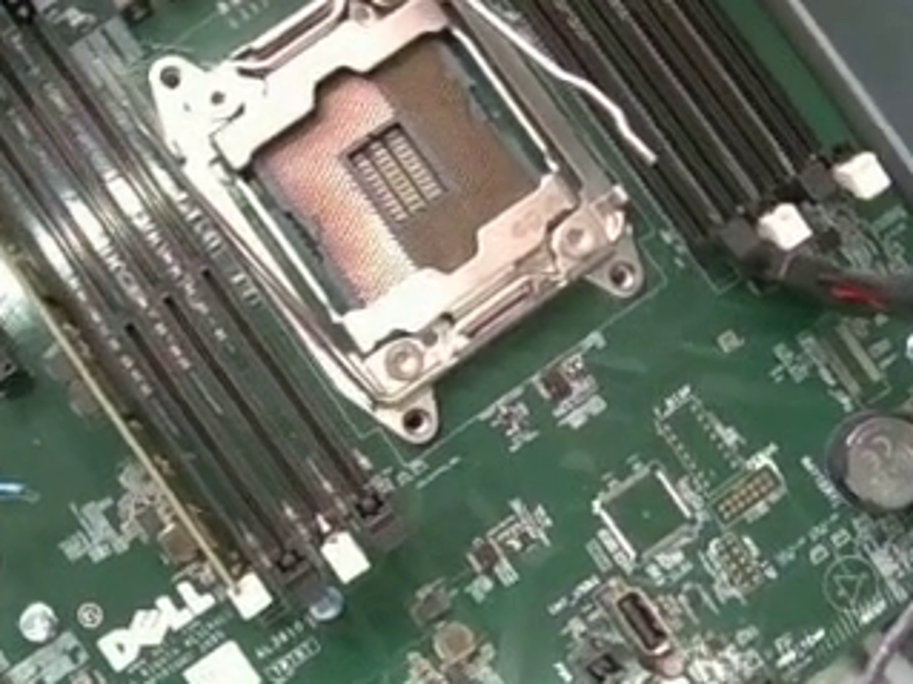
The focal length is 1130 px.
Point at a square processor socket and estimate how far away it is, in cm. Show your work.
Pixel: (387, 155)
Edges: (303, 11), (522, 315)
Size in pixels = sqrt((522 - 303)^2 + (315 - 11)^2) = 375 px
Real size: about 8.3 cm
Depth = focal length * real size / size in pixels = 1130 * 8.3 / 375 = 25.0 cm
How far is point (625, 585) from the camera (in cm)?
24.7
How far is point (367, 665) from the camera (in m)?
0.25
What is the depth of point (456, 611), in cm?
24.7
